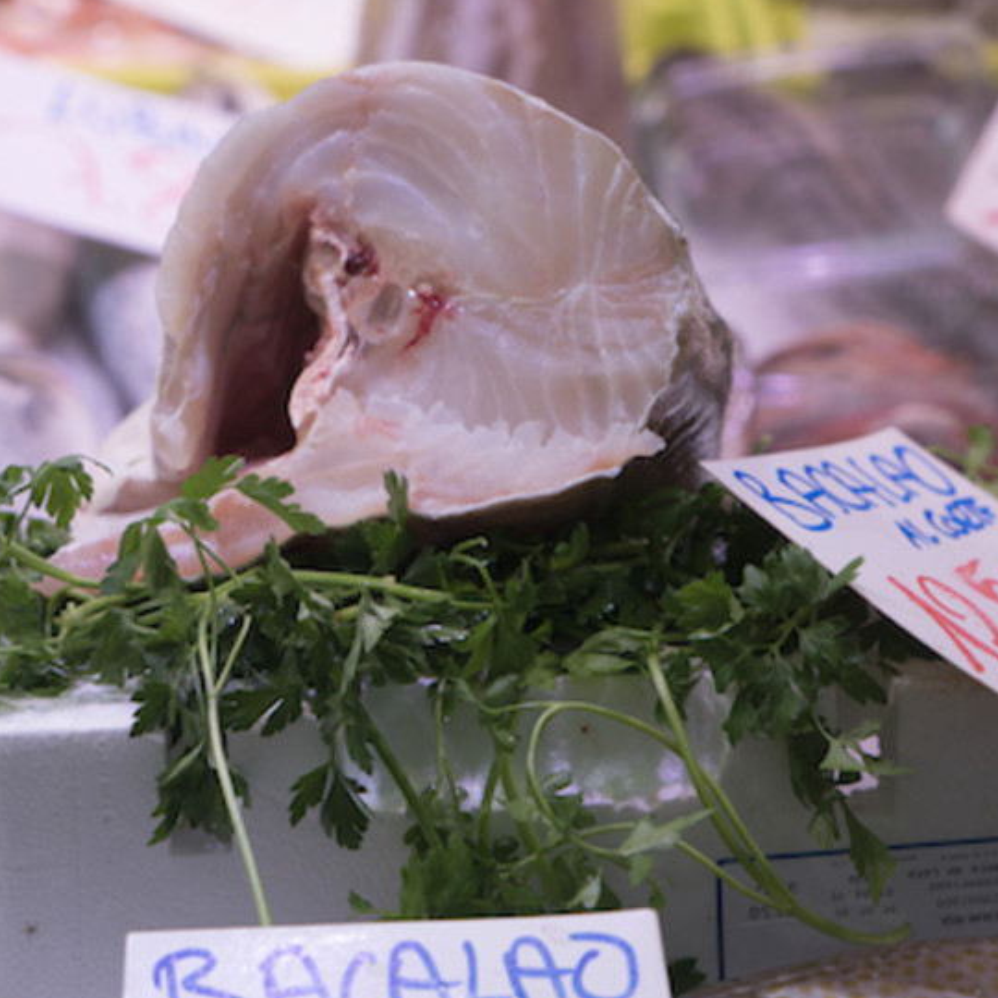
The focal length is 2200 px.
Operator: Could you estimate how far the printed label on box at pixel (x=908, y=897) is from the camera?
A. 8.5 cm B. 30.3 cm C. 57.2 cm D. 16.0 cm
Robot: C
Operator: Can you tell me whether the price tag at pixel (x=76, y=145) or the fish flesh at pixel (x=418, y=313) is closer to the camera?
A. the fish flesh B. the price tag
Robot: A
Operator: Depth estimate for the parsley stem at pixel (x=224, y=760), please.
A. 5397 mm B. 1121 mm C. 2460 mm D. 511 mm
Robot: D
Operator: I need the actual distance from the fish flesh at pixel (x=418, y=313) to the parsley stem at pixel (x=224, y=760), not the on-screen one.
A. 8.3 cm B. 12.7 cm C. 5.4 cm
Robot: B
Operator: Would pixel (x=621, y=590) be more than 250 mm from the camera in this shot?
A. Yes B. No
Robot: A
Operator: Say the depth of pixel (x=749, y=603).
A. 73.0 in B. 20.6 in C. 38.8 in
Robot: B
